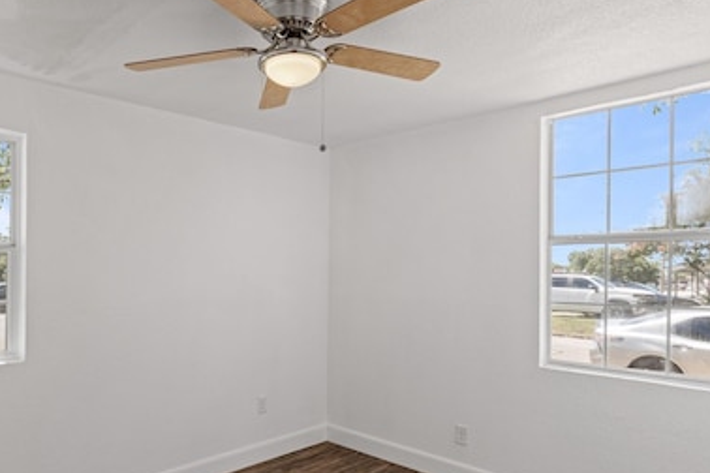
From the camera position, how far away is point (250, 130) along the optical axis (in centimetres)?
408

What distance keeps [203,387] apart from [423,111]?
2409mm

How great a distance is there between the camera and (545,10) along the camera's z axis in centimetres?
246

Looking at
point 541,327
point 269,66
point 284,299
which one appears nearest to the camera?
point 269,66

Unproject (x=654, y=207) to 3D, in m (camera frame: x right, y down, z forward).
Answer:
(1.62, -0.14, 3.37)

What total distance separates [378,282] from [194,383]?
1.65m

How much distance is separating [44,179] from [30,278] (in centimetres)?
57

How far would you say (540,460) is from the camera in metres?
3.54

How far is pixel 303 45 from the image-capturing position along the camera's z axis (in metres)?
2.03

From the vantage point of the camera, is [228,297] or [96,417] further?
[228,297]

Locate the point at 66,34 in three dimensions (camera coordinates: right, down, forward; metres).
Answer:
(-1.30, -0.90, 2.35)

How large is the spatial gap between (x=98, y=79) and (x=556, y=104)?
272 cm

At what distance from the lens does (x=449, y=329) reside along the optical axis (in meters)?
4.00

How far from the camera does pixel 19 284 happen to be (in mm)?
2757

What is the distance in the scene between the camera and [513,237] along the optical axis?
378 cm

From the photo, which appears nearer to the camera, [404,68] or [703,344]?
[404,68]

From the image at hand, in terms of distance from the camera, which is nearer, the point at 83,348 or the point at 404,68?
the point at 404,68

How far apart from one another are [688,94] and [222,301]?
118 inches

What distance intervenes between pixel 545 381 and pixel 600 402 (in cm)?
32

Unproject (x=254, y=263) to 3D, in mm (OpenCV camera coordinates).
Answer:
(-787, 215, 4096)

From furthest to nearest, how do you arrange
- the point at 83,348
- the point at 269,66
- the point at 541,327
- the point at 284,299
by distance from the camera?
1. the point at 284,299
2. the point at 541,327
3. the point at 83,348
4. the point at 269,66

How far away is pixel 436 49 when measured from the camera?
2.75 meters

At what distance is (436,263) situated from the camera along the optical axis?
4103mm
